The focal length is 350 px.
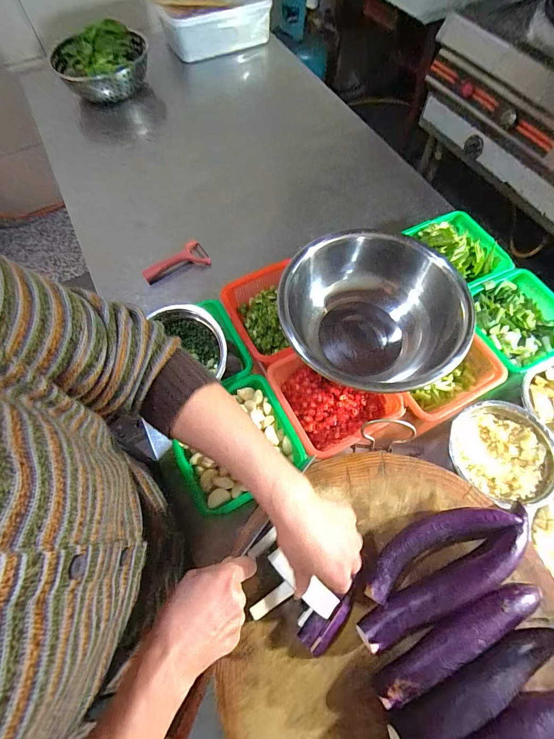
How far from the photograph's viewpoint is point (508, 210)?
1454 mm

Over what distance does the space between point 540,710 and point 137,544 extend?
0.432 meters

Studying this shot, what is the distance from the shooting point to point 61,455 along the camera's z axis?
0.831 ft

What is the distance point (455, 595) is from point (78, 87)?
1357 mm

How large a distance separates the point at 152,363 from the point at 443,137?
172.2cm

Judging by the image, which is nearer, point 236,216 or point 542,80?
point 236,216

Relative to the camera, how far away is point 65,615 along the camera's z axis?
0.229m

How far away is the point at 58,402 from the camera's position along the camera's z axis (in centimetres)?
27.9

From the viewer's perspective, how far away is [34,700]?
201 mm

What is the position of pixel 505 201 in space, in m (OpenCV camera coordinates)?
(0.938, -0.690, 1.432)

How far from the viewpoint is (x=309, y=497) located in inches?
13.59

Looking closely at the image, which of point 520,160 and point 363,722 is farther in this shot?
point 520,160

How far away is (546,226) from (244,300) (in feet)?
4.199

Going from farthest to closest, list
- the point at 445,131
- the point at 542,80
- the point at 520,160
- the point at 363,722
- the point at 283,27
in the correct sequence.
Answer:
the point at 283,27
the point at 445,131
the point at 520,160
the point at 542,80
the point at 363,722

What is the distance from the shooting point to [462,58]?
1.191m

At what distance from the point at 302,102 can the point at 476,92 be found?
670mm

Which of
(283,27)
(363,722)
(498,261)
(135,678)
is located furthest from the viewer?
(283,27)

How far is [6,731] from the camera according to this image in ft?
0.606

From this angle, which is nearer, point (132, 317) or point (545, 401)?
point (132, 317)

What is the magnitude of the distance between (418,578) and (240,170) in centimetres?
89.5

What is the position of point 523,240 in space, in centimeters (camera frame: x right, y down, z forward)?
(106.1, -55.6, 150.1)

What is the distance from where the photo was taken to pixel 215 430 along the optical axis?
0.339m

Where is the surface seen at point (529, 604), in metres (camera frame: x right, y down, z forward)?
(0.286, 0.266, 0.396)
